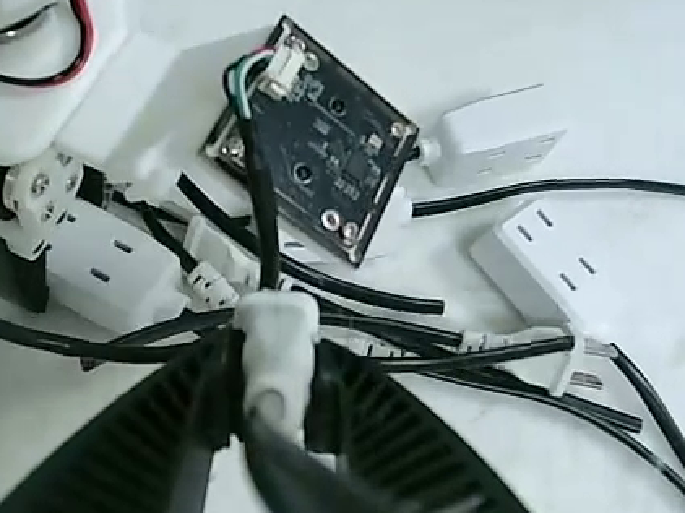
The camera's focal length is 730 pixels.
What is the distance between the camera and pixel (575, 320) in cm? Number only. 24.8
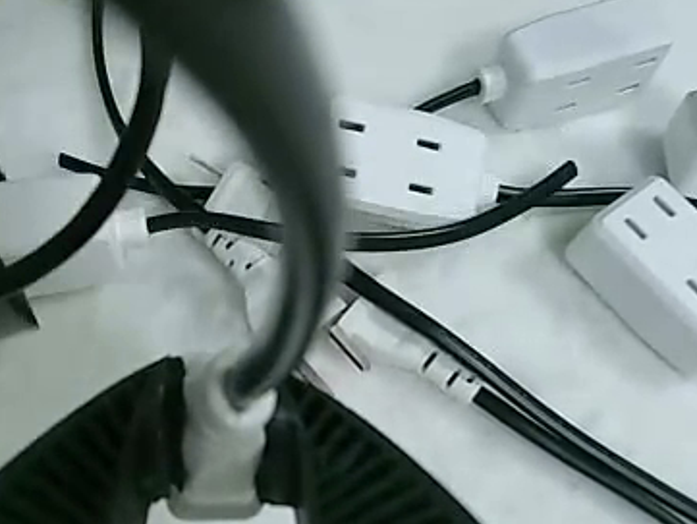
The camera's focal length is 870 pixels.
What is the distance between the camera and pixel (576, 339) in cm? Number only. 23.5
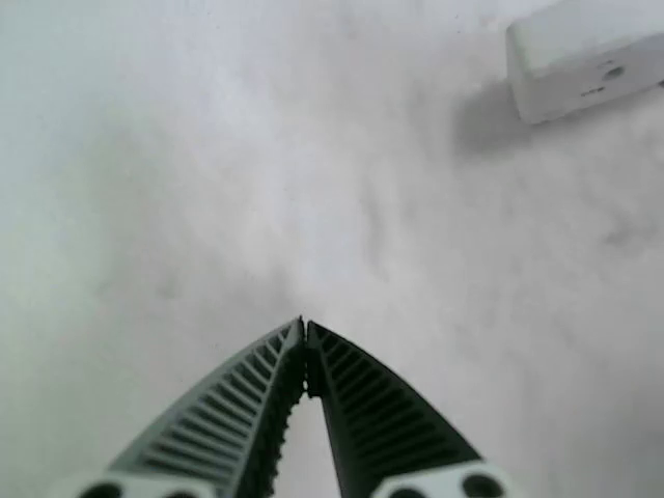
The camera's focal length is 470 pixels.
What is the distance between the camera and pixel (302, 195) in cm? Number only. 16.1
